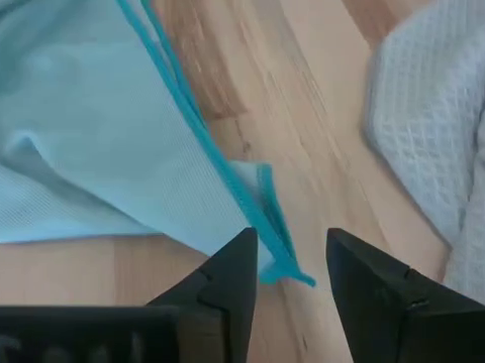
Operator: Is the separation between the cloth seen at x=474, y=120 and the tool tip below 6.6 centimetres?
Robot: No.
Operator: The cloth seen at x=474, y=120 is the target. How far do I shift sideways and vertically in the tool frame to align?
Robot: Right by 10.1 centimetres, then up by 2.7 centimetres.
